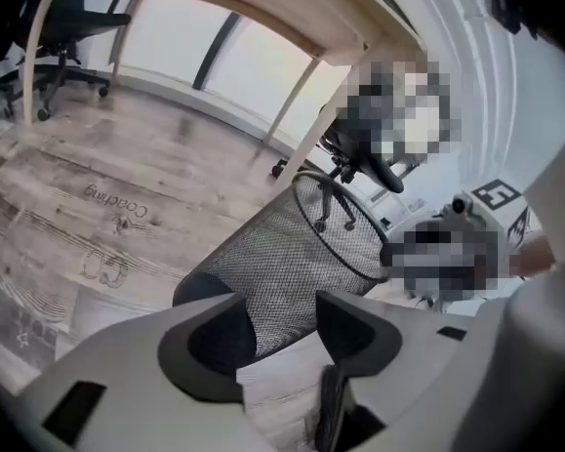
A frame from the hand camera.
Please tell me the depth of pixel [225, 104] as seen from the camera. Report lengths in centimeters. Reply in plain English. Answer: Pixel [225, 104] lies at roughly 87.0 cm from the camera.
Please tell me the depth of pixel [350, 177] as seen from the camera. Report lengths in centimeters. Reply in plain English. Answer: Pixel [350, 177] lies at roughly 75.4 cm from the camera.
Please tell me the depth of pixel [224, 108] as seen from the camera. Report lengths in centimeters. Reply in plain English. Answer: Pixel [224, 108] lies at roughly 80.6 cm from the camera.
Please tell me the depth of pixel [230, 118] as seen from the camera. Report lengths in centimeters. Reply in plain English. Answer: Pixel [230, 118] lies at roughly 83.4 cm from the camera.
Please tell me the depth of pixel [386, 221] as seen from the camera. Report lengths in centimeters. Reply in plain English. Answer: Pixel [386, 221] lies at roughly 210.8 cm from the camera.
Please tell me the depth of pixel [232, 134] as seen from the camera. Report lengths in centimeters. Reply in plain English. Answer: Pixel [232, 134] lies at roughly 81.1 cm from the camera.
